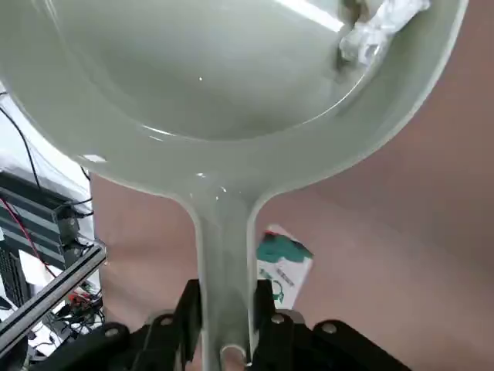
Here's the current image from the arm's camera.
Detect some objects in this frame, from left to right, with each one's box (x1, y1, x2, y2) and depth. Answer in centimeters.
1. black keyboard: [0, 241, 31, 308], 112.2 cm
2. metal rail: [0, 246, 106, 358], 66.0 cm
3. white and green packet: [256, 225, 313, 309], 56.3 cm
4. white crumpled plastic wrapper: [340, 0, 431, 65], 16.3 cm

